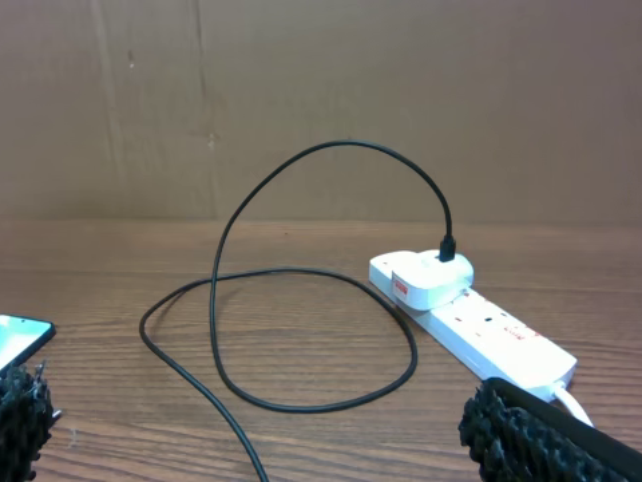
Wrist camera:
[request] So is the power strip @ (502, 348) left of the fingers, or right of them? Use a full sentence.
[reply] Compared with the jaws, the power strip @ (502, 348) is off to the right.
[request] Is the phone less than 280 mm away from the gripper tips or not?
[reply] no
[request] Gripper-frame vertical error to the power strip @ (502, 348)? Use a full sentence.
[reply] In the tool frame, the vertical correction needed to align with the power strip @ (502, 348) is 143 mm down.
